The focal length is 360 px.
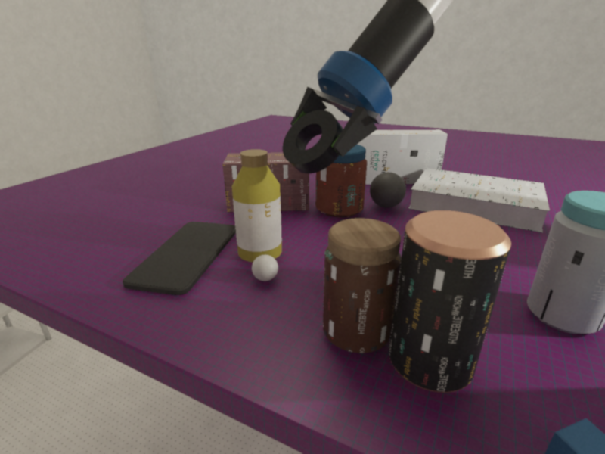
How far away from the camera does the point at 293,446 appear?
0.257m

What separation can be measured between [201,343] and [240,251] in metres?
0.144

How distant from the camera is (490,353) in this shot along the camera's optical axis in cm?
30.3

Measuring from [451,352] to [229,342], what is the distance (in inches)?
7.09

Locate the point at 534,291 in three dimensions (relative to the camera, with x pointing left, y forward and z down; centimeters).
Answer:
(-21.8, 34.0, 6.1)

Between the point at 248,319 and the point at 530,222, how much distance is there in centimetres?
41.8

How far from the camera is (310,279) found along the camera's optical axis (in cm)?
40.2

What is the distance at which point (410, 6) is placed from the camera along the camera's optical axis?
13.61 inches

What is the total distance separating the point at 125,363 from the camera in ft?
1.075

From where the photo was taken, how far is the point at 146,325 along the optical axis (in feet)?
1.098

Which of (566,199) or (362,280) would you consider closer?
(362,280)

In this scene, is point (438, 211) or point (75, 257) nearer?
point (438, 211)

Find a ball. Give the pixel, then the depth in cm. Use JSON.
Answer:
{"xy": [387, 189], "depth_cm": 55.1}

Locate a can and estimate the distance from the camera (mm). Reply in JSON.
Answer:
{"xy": [445, 297], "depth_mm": 229}

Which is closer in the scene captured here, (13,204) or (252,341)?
(252,341)

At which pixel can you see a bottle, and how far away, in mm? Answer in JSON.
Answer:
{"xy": [256, 207], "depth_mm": 403}

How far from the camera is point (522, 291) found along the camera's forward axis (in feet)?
1.249

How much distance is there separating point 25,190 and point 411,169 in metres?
0.716

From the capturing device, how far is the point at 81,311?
354mm

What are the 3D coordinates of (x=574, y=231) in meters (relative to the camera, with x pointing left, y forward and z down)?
(-0.220, 0.292, 0.003)
